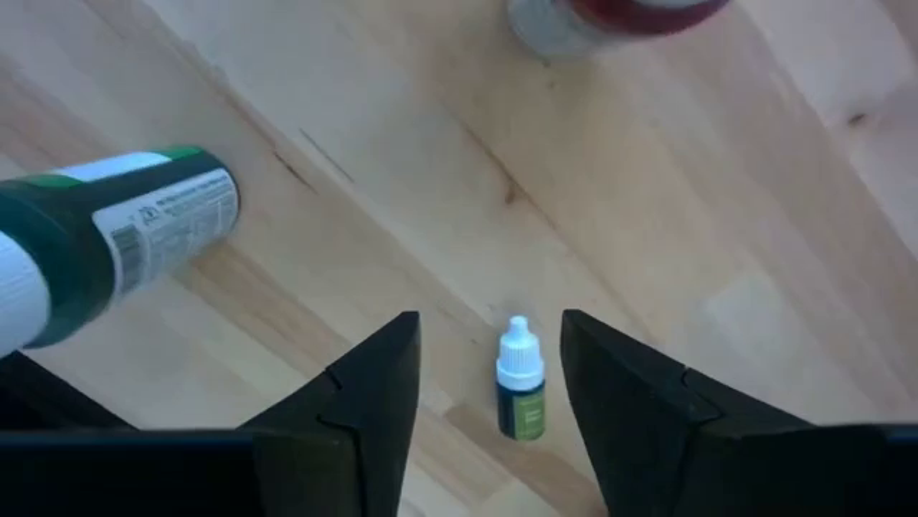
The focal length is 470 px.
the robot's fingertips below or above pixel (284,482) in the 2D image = Above
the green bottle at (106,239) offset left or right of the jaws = Left: 8.6 cm
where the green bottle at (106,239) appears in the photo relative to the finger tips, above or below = Above
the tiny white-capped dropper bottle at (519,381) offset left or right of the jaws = Right: 1.3 cm
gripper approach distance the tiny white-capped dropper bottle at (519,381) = 4.9 cm
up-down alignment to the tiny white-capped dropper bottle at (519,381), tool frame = Down: 4.6 cm
